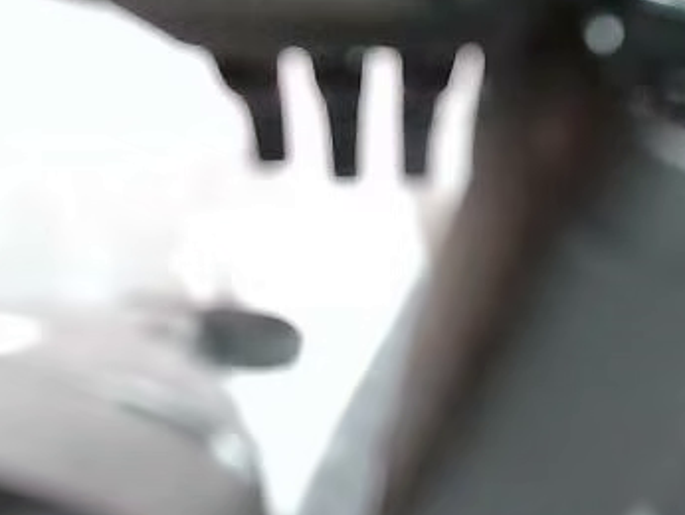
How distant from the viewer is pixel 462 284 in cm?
7.4

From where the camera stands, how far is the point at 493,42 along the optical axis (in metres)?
0.062

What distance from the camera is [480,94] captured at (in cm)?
7.1

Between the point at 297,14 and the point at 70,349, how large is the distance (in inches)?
6.07

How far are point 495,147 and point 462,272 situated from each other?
0.055 ft

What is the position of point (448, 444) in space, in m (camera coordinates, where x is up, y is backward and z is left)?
(-0.027, -0.087, -0.016)

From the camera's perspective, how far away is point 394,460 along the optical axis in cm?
10.2

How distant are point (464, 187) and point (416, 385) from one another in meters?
0.034

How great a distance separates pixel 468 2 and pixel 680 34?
0.019 meters

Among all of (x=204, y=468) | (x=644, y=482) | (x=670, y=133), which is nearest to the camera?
(x=670, y=133)

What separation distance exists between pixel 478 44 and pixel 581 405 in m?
0.043

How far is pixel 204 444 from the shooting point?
0.148 metres

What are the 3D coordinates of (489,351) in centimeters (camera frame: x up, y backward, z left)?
(-1.1, -7.0, -1.7)

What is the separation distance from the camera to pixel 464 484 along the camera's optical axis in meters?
0.091

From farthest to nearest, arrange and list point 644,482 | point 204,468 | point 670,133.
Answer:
point 204,468 > point 644,482 > point 670,133

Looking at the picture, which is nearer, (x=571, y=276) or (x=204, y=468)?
(x=571, y=276)

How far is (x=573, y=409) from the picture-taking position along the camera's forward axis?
70 mm

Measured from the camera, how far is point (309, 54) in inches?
2.81

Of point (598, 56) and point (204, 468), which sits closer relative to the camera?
point (598, 56)

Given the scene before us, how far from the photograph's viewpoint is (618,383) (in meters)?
0.064

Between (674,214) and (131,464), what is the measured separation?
101mm

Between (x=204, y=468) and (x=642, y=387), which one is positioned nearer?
(x=642, y=387)

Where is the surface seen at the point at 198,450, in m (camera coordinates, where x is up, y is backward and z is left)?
(-0.044, -0.141, 0.032)
